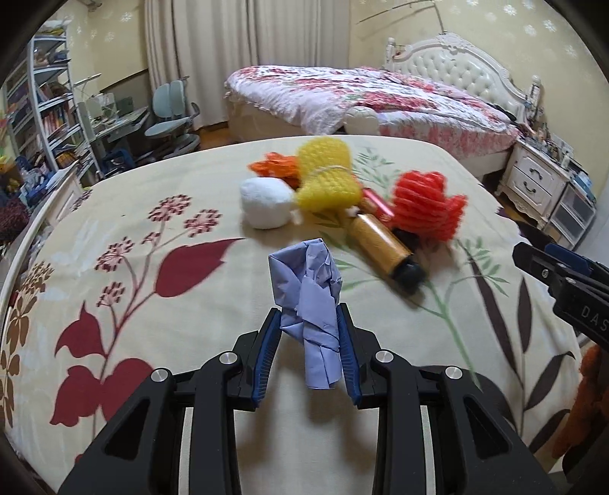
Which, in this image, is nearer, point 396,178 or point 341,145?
point 341,145

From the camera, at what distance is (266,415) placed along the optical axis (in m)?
0.105

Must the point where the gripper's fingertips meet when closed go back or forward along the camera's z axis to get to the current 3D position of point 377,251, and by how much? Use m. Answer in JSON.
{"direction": "forward", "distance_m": 0.033}

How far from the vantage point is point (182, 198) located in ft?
0.811

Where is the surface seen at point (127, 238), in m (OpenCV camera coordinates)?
(-0.199, -0.019, 0.205)

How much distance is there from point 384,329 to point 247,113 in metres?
1.576

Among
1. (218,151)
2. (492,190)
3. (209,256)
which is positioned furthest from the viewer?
(492,190)

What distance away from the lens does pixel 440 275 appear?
166 millimetres

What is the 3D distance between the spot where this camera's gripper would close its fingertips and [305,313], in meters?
0.030

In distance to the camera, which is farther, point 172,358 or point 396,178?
point 396,178

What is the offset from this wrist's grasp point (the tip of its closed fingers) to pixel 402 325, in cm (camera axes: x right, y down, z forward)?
(6.4, 1.1, 1.0)

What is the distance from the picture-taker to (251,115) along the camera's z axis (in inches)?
48.09

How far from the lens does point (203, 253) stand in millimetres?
186

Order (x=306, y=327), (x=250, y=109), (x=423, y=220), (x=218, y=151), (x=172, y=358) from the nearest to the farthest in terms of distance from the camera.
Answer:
(x=306, y=327), (x=172, y=358), (x=423, y=220), (x=218, y=151), (x=250, y=109)

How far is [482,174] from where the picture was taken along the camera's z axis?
113.0 centimetres

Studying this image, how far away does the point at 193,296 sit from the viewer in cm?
15.8

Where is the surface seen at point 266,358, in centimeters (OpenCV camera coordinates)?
(-1.5, 3.9, 8.2)

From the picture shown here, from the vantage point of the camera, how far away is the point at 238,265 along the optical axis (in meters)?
0.176

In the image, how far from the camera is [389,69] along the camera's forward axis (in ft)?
6.759

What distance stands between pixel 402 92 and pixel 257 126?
865mm

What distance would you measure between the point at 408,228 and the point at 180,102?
245.6 centimetres

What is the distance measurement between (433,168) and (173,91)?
239.9 cm

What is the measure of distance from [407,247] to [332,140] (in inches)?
4.41

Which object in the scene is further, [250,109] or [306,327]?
[250,109]

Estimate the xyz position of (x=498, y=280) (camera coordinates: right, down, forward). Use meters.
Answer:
(0.177, 0.022, 0.161)

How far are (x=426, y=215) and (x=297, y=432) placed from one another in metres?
0.160

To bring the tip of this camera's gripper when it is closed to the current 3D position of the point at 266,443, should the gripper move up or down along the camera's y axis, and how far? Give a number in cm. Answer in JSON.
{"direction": "down", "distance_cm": 6.5}
